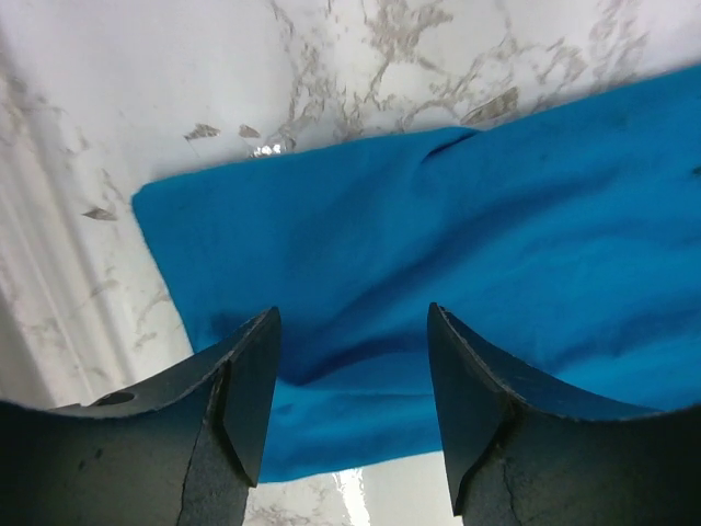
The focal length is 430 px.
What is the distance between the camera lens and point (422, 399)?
0.227 m

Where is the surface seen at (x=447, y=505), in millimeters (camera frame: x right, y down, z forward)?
(56, 149, 263)

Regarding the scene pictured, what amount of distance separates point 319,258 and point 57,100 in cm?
13.1

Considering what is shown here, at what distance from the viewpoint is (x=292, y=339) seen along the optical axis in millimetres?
211

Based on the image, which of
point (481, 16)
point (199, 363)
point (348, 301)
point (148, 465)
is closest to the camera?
point (148, 465)

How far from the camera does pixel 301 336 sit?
0.211 meters

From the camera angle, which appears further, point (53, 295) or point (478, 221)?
point (53, 295)

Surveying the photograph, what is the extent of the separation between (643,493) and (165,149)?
200mm

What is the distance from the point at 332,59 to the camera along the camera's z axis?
17.8cm

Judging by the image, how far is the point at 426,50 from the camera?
17.7cm

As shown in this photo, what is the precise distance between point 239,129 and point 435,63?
0.088m

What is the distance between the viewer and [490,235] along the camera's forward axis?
190 millimetres

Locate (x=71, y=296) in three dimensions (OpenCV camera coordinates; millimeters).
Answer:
(-143, 16, 213)

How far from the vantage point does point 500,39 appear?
176 millimetres

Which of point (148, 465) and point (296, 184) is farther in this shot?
point (296, 184)

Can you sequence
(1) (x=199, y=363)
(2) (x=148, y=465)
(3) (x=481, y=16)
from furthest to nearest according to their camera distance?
(3) (x=481, y=16) → (1) (x=199, y=363) → (2) (x=148, y=465)

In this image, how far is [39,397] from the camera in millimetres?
233

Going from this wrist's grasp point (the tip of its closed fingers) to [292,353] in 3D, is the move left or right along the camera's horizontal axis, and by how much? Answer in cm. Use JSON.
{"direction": "left", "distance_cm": 3.0}

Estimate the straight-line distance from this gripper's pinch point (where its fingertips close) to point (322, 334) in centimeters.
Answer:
6.4

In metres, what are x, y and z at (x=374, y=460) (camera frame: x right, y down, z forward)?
(0.010, 0.109, 0.237)

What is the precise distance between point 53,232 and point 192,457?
0.599 ft

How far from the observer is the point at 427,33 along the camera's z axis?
0.175 m

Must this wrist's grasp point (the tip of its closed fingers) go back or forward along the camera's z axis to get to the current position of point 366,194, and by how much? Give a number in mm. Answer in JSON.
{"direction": "forward", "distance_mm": 41}

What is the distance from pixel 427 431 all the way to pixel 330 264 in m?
0.112

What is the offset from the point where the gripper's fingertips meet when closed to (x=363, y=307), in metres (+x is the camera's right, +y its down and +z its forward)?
(0.005, 0.002, 0.056)

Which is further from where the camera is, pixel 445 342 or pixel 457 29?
pixel 457 29

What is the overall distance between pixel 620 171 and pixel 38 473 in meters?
0.213
